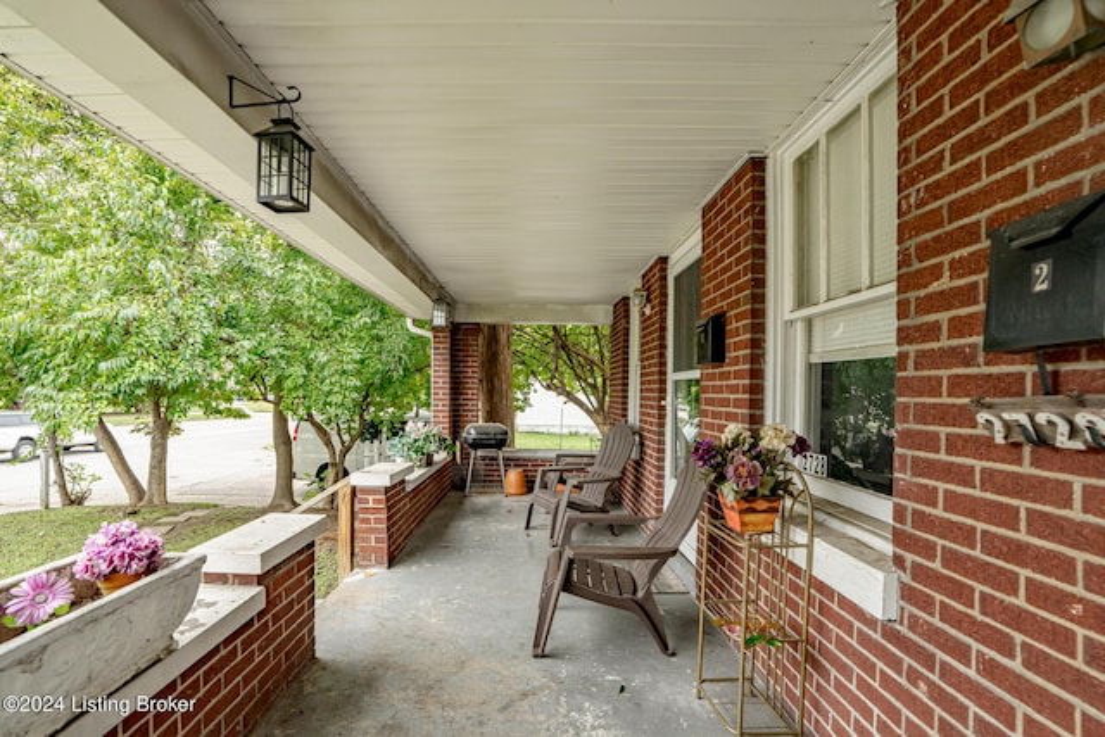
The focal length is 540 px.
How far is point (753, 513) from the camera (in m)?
1.934
